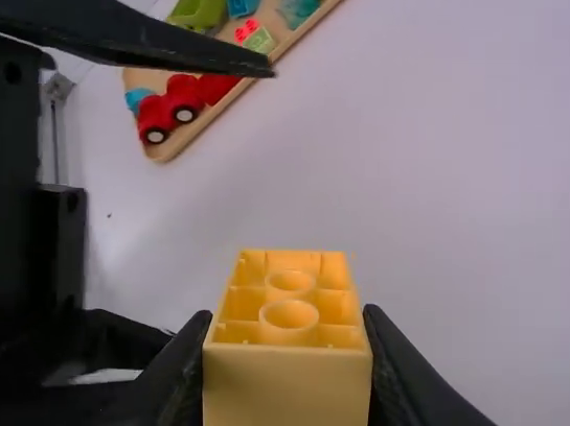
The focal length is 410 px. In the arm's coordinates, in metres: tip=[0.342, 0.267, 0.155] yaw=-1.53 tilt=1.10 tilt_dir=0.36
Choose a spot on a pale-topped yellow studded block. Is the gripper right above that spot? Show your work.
Pale-topped yellow studded block: pixel (288, 357)
Where the gripper would land: (288, 330)
Offset right in the picture ≈ 0.011 m
Offset up in the picture ≈ -0.008 m
Picture right, in the arm's axes = (cos(yaw), sin(yaw)) = (cos(-1.53), sin(-1.53)) = (0.041, -0.999)
Picture up, in the arm's axes = (-sin(yaw), cos(yaw)) = (0.999, 0.041)
Move = offset right × picture right + offset up × picture up = 0.011 × (0.041, -0.999) + (-0.008) × (0.999, 0.041) = (-0.008, -0.011) m
New position = tip + move = (0.342, 0.267) + (-0.008, -0.011) = (0.334, 0.256) m
Length of the move = √((-0.008)² + (-0.011)²) = 0.014 m
Lined up (within 0.02 m)? 0.014 < 0.02, so yes
